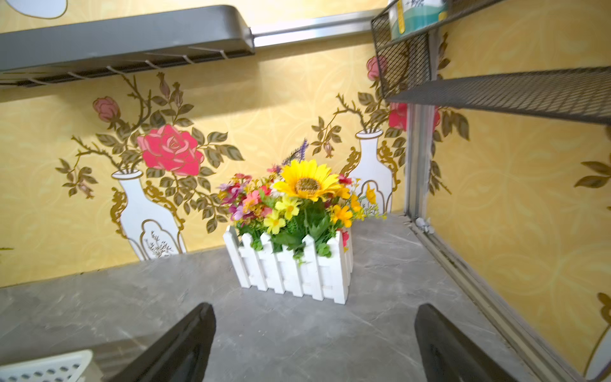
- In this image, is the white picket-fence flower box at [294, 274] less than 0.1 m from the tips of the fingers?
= No
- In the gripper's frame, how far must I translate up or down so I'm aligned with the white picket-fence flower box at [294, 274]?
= 0.181 m down
